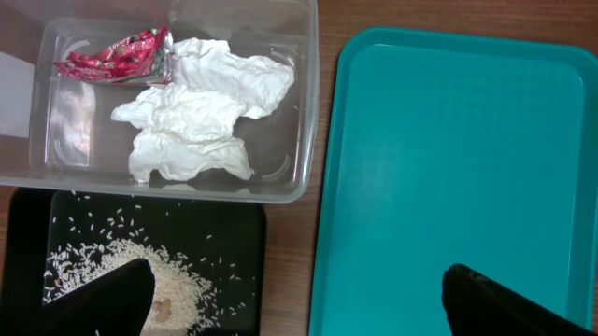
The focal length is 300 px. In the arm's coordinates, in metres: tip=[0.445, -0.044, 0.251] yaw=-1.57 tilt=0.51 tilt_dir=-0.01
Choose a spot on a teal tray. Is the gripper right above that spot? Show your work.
Teal tray: at (448, 159)
Spot straight below the gripper: (297, 210)
Gap right in the picture ≈ 0.174 m
Gap up in the picture ≈ 0.061 m
Picture right, in the arm's axes = (cos(yaw), sin(yaw)) = (cos(-1.57), sin(-1.57)) = (0.001, -1.000)
Picture up, in the arm's axes = (-sin(yaw), cos(yaw)) = (1.000, 0.001)
Move = gap right × picture right + gap up × picture up = 0.174 × (0.001, -1.000) + 0.061 × (1.000, 0.001) = (0.061, -0.174) m
Target = tip + move = (0.445, -0.044) + (0.061, -0.174) = (0.506, -0.218) m
Length of the move = √(0.061² + (-0.174)²) = 0.184 m
Lined up (within 0.02 m)? 0.184 ≥ 0.02, so no
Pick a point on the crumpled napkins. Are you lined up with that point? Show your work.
Crumpled napkins: at (201, 107)
Spot straight below the gripper: (297, 210)
Gap right in the picture ≈ -0.098 m
Gap up in the picture ≈ 0.106 m
Picture right, in the arm's axes = (cos(yaw), sin(yaw)) = (cos(-1.57), sin(-1.57)) = (0.001, -1.000)
Picture up, in the arm's axes = (-sin(yaw), cos(yaw)) = (1.000, 0.001)
Move = gap right × picture right + gap up × picture up = -0.098 × (0.001, -1.000) + 0.106 × (1.000, 0.001) = (0.106, 0.098) m
Target = tip + move = (0.445, -0.044) + (0.106, 0.098) = (0.551, 0.054) m
Length of the move = √(0.106² + 0.098²) = 0.144 m
Lined up (within 0.02 m)? 0.144 ≥ 0.02, so no
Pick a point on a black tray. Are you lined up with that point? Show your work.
Black tray: at (238, 243)
Spot straight below the gripper: (297, 210)
Gap right in the picture ≈ -0.067 m
Gap up in the picture ≈ -0.039 m
Picture right, in the arm's axes = (cos(yaw), sin(yaw)) = (cos(-1.57), sin(-1.57)) = (0.001, -1.000)
Picture up, in the arm's axes = (-sin(yaw), cos(yaw)) = (1.000, 0.001)
Move = gap right × picture right + gap up × picture up = -0.067 × (0.001, -1.000) + (-0.039) × (1.000, 0.001) = (-0.039, 0.067) m
Target = tip + move = (0.445, -0.044) + (-0.039, 0.067) = (0.406, 0.023) m
Length of the move = √((-0.039)² + 0.067²) = 0.078 m
Lined up (within 0.02 m)? 0.078 ≥ 0.02, so no
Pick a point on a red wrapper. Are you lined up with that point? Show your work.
Red wrapper: at (117, 54)
Spot straight below the gripper: (297, 210)
Gap right in the picture ≈ -0.194 m
Gap up in the picture ≈ 0.165 m
Picture right, in the arm's axes = (cos(yaw), sin(yaw)) = (cos(-1.57), sin(-1.57)) = (0.001, -1.000)
Picture up, in the arm's axes = (-sin(yaw), cos(yaw)) = (1.000, 0.001)
Move = gap right × picture right + gap up × picture up = -0.194 × (0.001, -1.000) + 0.165 × (1.000, 0.001) = (0.165, 0.194) m
Target = tip + move = (0.445, -0.044) + (0.165, 0.194) = (0.610, 0.150) m
Length of the move = √(0.165² + 0.194²) = 0.255 m
Lined up (within 0.02 m)? 0.255 ≥ 0.02, so no
